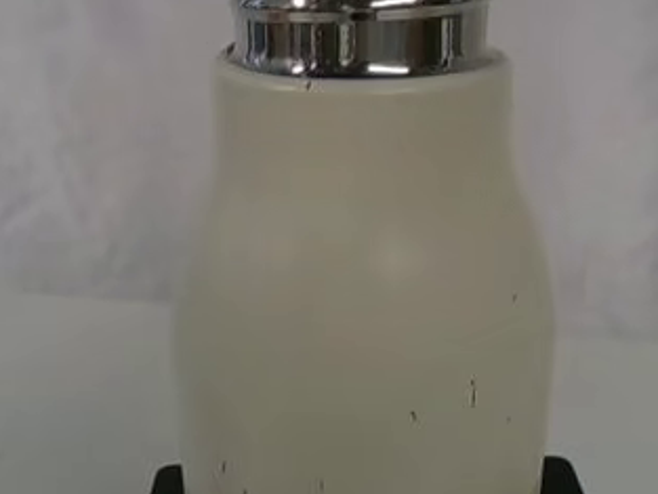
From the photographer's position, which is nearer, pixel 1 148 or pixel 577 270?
pixel 577 270

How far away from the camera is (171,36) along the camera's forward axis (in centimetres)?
51.6

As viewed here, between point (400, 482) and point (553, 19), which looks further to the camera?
point (553, 19)

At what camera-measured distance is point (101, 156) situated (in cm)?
55.9

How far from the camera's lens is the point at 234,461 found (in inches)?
5.47

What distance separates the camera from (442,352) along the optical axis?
0.129m

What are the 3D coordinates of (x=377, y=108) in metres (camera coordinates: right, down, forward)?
(0.007, -0.021, 0.123)

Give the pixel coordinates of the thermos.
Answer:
(364, 335)

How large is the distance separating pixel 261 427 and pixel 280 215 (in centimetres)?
3.5

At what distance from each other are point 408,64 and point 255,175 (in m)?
0.030

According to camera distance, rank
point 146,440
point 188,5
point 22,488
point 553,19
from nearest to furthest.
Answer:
1. point 22,488
2. point 146,440
3. point 553,19
4. point 188,5

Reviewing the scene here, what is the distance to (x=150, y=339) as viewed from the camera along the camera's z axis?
18.75 inches

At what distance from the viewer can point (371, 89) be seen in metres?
0.123

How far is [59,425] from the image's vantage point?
1.300 feet

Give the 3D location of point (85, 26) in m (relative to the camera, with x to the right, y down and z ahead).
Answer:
(-0.157, -0.142, 0.527)

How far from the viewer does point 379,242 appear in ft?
0.412

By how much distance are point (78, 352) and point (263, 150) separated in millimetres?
365

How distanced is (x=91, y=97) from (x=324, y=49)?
1.477 feet
